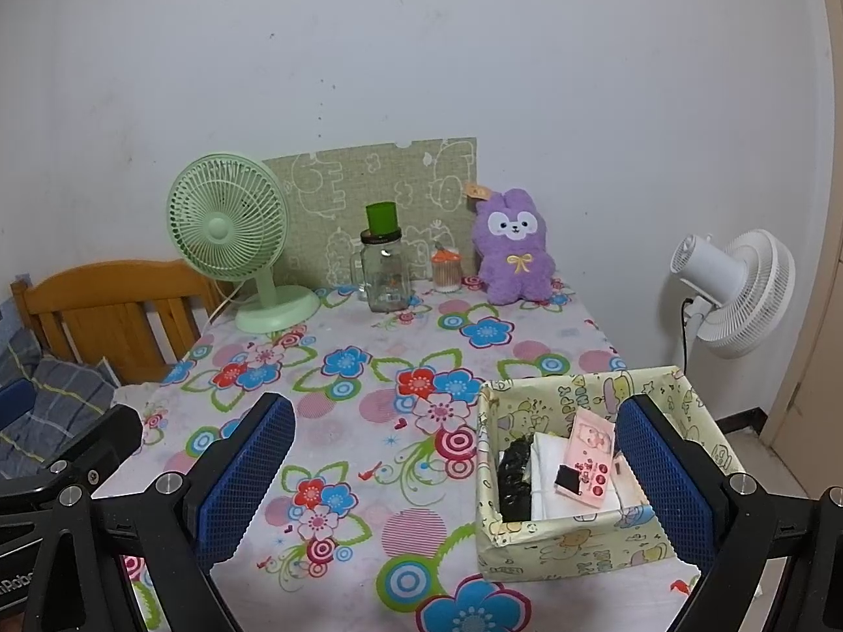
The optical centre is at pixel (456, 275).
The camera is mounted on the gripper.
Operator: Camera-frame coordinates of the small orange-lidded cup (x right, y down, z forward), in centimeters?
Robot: (-1.4, -2.7, 74.7)
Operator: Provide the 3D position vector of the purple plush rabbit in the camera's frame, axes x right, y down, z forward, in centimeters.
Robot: (10.4, -6.2, 69.6)
